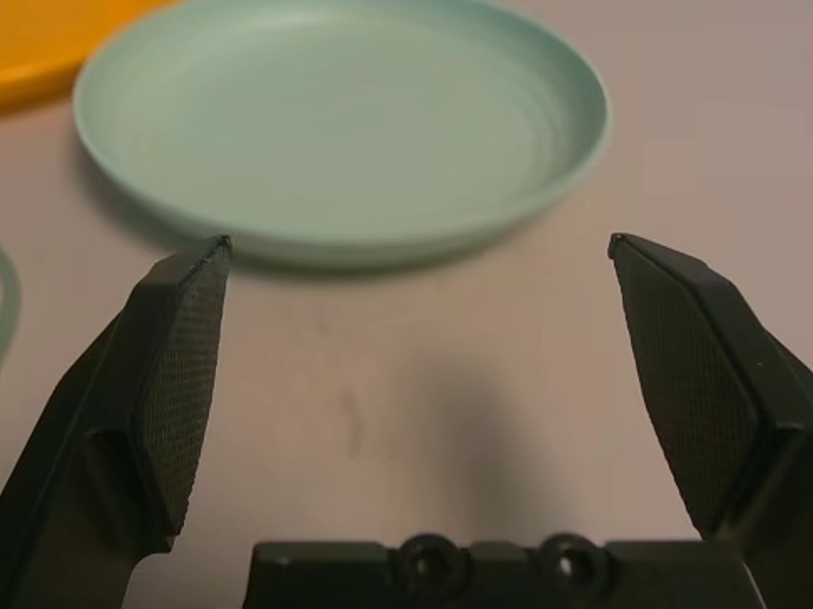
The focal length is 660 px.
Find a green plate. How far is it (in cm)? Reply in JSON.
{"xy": [342, 111], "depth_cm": 26.2}
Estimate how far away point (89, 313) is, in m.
0.184
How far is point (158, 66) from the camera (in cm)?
26.8
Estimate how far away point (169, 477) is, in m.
0.089
